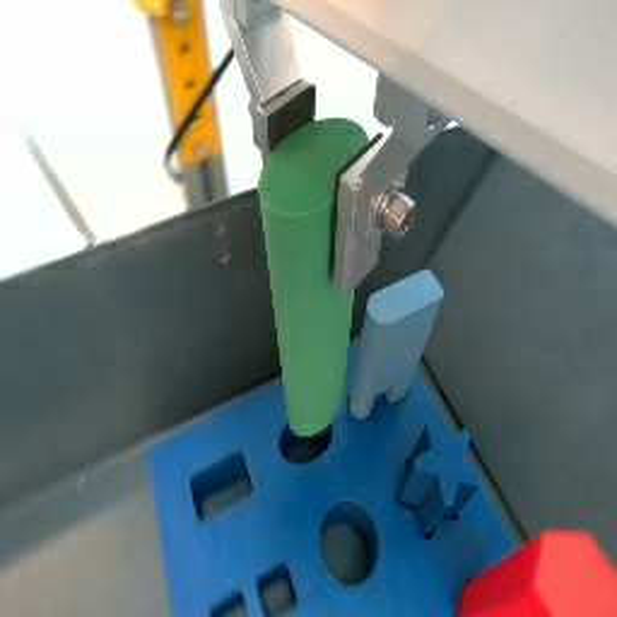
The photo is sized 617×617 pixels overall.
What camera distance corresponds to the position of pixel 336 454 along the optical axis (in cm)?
30.0

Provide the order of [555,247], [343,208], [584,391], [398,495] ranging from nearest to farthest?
[343,208] < [398,495] < [584,391] < [555,247]

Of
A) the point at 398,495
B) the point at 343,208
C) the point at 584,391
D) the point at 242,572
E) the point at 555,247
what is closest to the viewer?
the point at 343,208

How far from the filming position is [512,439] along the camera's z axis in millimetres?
330

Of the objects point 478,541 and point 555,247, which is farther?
point 555,247

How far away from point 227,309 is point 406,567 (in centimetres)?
20.5

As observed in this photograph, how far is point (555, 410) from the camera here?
1.023ft

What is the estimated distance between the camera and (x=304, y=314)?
6.46 inches

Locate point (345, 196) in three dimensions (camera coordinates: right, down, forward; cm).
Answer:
(1.4, -2.6, 11.8)

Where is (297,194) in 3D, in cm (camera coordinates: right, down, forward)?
(-0.1, -3.0, 13.1)

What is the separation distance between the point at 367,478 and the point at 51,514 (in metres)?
0.27

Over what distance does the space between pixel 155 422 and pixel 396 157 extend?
1.014 feet

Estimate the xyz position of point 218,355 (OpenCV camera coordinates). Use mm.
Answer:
(-77, 33, 345)

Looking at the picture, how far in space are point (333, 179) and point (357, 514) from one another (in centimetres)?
22.7

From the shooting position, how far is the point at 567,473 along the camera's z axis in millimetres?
301

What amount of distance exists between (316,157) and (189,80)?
0.19 meters

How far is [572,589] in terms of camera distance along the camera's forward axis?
0.549 feet

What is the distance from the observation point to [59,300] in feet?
0.85

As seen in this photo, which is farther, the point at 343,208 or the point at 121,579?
the point at 121,579

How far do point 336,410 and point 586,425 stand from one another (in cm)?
21.5

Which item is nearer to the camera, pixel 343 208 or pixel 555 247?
pixel 343 208

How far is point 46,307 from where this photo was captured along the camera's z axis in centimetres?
25.9

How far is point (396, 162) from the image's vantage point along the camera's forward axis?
110mm
